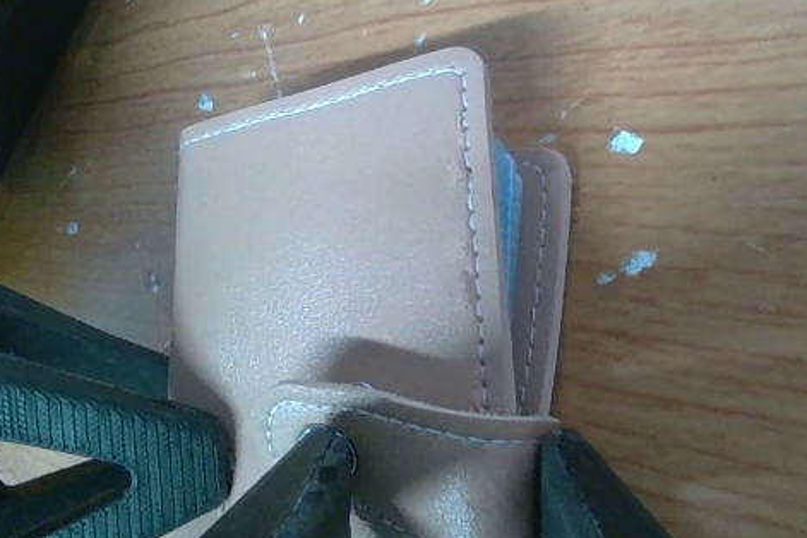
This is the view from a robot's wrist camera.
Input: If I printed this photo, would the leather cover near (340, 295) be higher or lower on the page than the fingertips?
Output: Higher.
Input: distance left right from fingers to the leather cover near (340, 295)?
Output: Left by 17 millimeters.
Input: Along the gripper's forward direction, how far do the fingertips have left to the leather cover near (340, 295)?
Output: 18 millimeters.
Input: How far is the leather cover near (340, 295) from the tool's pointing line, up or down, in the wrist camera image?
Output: Up by 16 millimeters.
